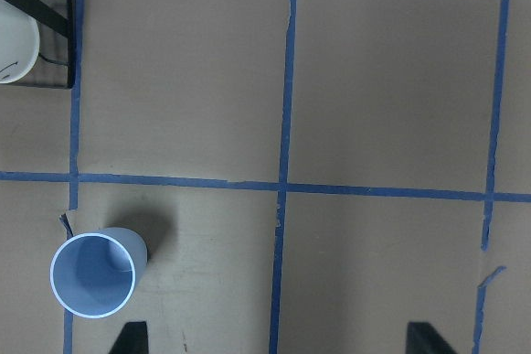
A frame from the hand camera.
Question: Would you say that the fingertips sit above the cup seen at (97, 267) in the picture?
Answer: No

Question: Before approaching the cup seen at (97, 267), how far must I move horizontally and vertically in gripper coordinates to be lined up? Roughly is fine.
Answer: Left: 7 inches, down: 3 inches

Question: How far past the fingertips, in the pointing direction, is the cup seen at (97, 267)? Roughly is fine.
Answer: Roughly 12 inches

